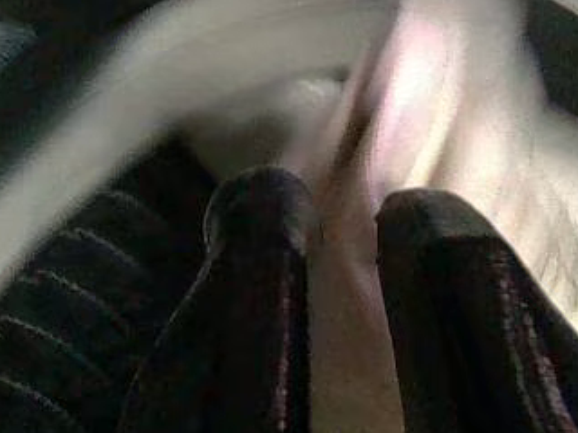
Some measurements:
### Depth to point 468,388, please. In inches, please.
2.6 inches

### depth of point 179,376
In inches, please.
2.6 inches

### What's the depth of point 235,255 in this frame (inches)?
3.0 inches

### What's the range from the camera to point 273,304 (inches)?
2.8 inches

